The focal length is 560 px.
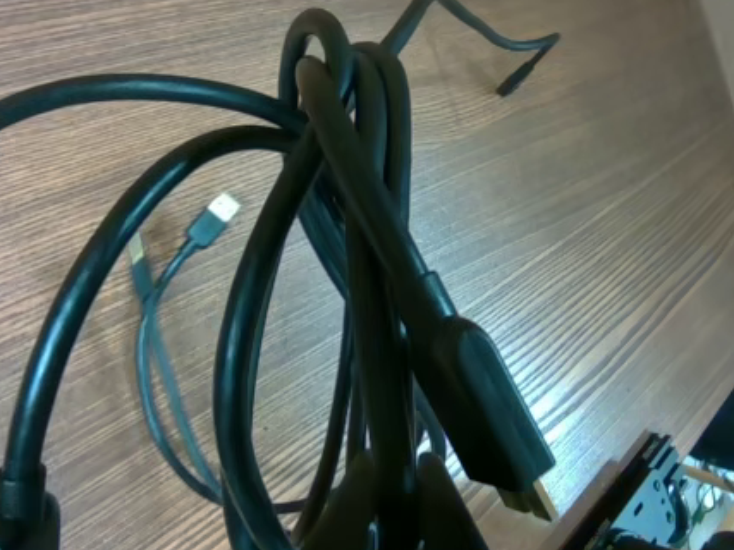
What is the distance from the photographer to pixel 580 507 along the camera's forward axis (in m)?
0.475

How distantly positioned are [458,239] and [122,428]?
0.260 meters

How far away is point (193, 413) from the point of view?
0.314 meters

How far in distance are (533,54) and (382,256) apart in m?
0.483

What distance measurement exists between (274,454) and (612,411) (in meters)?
0.337

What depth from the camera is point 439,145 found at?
42.7 cm

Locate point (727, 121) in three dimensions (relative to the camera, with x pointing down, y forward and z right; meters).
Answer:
(-0.198, 0.687, 0.465)

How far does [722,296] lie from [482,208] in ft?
1.303

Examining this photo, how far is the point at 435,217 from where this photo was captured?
419mm

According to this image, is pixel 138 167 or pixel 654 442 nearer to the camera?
pixel 138 167

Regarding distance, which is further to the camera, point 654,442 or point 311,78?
point 654,442

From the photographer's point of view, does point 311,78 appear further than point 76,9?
No

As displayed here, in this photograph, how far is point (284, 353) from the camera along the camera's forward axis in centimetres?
34.6

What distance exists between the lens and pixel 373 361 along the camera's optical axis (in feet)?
0.261

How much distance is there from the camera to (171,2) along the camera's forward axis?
33.0cm

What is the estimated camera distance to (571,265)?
49.6cm

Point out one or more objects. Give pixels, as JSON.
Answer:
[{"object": "cables", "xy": [368, 229]}]

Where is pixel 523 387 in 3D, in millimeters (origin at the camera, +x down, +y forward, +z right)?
(93, 451, 129)
